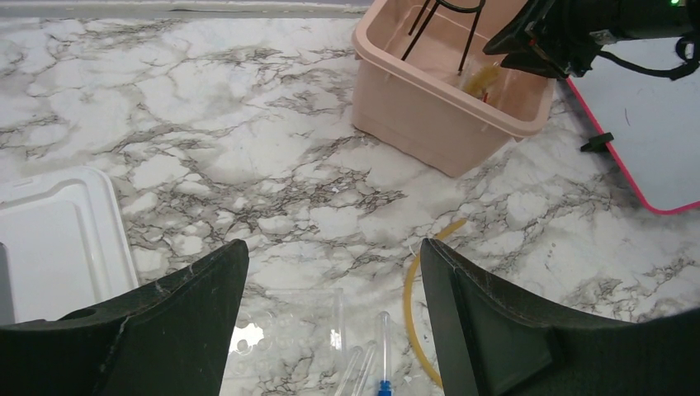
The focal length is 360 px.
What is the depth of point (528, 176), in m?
0.513
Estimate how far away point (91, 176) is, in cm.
36.8
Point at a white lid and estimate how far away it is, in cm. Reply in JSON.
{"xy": [66, 266], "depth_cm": 32.7}
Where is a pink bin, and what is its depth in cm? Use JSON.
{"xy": [414, 110], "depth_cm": 39.5}
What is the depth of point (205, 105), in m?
0.452
